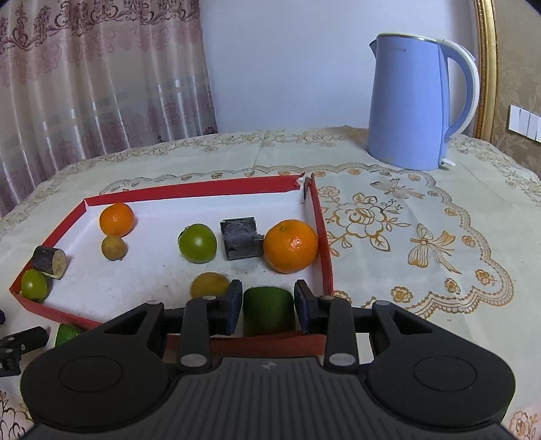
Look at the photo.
Compute the depth of the green fruit near (198, 245) in camera coordinates.
A. 5 in
B. 8 in

B.

width check, the orange near (290, 243) vs 0.89 in: is it wider
A. No
B. Yes

B.

Next: the embroidered cream cloth or the blue kettle, which is closer to the camera?
A. the embroidered cream cloth
B. the blue kettle

A.

